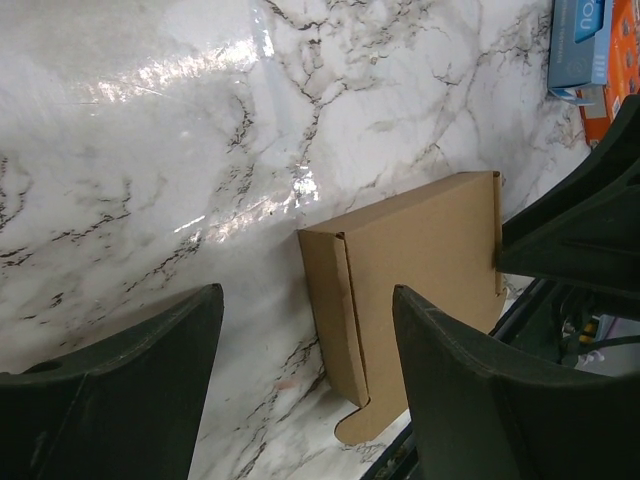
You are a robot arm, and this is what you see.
To line up with the box @ [581, 29], the gripper must shift right.
Along the tool axis, the box @ [581, 29] sits beyond the tool tip by 0.244 m.
